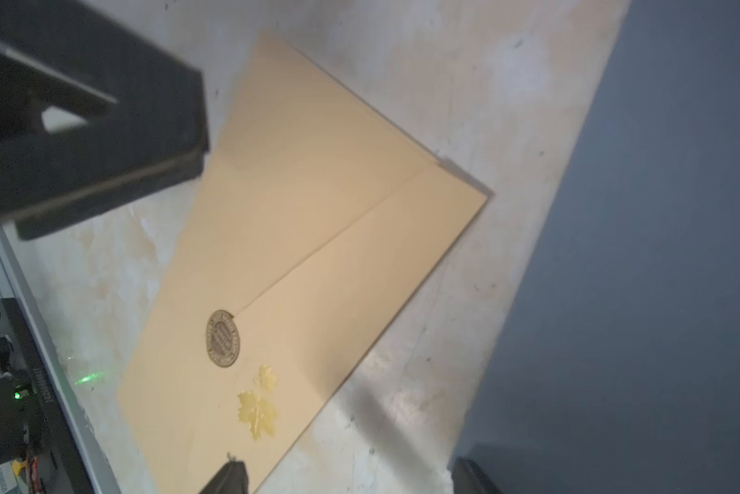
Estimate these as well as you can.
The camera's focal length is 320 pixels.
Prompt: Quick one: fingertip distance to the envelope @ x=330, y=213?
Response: About 7.7 centimetres.

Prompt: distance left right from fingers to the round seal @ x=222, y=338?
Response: Left 6.1 centimetres.

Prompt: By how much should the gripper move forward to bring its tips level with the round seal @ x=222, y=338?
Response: About 6.1 centimetres.

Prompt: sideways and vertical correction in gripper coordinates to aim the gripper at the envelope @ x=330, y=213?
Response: Left 0.8 centimetres, up 5.8 centimetres.

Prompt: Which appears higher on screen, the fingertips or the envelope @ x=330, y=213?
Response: The envelope @ x=330, y=213.

